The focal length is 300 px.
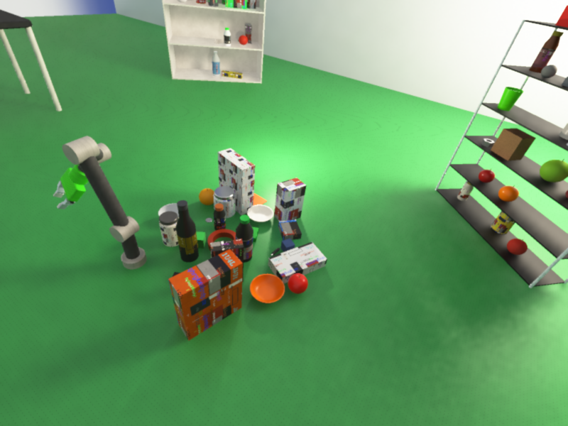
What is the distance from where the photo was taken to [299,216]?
1.249 meters

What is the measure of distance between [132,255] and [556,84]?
147.6 cm

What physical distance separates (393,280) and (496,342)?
1.091 feet

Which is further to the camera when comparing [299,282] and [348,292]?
[348,292]

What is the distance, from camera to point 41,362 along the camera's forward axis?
0.731 metres

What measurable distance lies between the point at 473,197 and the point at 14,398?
1.829 metres

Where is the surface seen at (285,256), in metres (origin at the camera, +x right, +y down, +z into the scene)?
(0.006, 0.150, 1.027)

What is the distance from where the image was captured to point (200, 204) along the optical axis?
125.3 cm

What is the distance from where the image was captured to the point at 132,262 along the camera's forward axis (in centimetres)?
94.8

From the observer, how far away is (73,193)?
3.134 feet

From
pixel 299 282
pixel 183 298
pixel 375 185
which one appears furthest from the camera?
pixel 375 185

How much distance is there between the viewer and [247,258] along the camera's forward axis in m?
1.028

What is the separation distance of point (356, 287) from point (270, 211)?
0.455 m

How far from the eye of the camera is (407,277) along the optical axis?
41.70 inches

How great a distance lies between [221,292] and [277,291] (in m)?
0.227

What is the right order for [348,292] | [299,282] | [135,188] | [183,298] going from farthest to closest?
1. [135,188]
2. [348,292]
3. [299,282]
4. [183,298]

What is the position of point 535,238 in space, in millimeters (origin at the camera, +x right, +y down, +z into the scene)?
(890, 92, 1059)

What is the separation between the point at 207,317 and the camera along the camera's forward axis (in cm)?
80.7

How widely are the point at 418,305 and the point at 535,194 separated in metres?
1.181

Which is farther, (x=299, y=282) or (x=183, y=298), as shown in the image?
(x=299, y=282)

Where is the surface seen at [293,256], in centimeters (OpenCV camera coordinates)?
(3.3, 15.0, 103.1)

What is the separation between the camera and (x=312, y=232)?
119.1 cm

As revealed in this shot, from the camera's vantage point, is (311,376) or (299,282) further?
(299,282)
